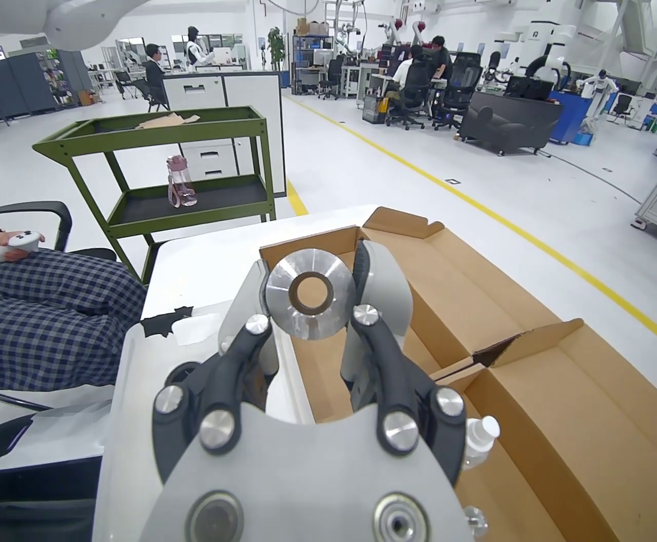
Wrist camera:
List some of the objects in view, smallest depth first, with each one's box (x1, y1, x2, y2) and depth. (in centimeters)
white plastic bottle: [462, 416, 500, 471], 18.4 cm
green utility cart: [33, 107, 276, 284], 101.2 cm
pink water bottle: [167, 155, 197, 208], 107.1 cm
white cabinet: [164, 71, 286, 196], 156.8 cm
black office chair: [432, 52, 483, 130], 383.5 cm
black office chair: [385, 61, 430, 130], 402.5 cm
cardboard box: [78, 90, 93, 106], 413.8 cm
cardboard box: [295, 17, 310, 36], 504.7 cm
green potted plant: [267, 27, 285, 71], 512.8 cm
black office chair: [318, 55, 343, 100], 563.6 cm

